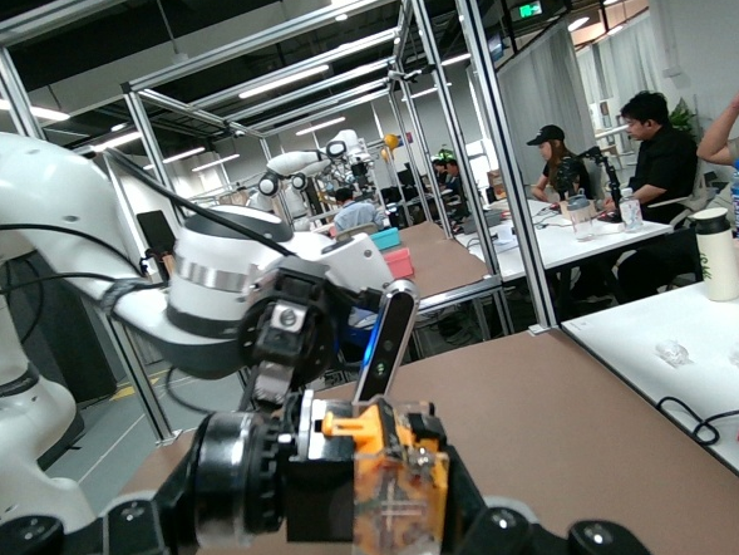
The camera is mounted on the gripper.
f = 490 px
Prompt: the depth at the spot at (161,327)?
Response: About 42.0 cm.

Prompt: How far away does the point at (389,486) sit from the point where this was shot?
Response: About 12.1 cm.

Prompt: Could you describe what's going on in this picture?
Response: This looks like a robotics workspace, with a large white robot arm on the left and dark gripper parts with an orange piece in the foreground. Metal frames stand around brown-topped tables, and another white robot arm is visible further back. Several people are sitting at tables in the background and on the right.

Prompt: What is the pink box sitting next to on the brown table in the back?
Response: The pink box is next to a blue-green box.

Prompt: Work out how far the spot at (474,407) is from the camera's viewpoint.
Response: About 107.7 cm.

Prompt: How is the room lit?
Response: By bright strip lights on the ceiling.

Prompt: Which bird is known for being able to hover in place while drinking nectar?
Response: The hummingbird can hover in place while it drinks nectar.

